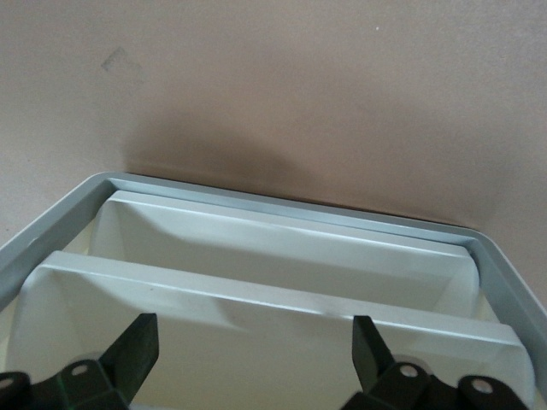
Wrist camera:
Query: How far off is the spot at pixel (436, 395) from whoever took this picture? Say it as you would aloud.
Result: one hundred millimetres
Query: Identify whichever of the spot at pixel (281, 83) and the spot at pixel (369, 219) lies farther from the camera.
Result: the spot at pixel (369, 219)
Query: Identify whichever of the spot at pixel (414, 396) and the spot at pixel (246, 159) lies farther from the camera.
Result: the spot at pixel (246, 159)
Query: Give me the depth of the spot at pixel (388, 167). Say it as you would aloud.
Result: two hundred eighteen millimetres
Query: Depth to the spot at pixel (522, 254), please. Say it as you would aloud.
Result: two hundred forty-two millimetres
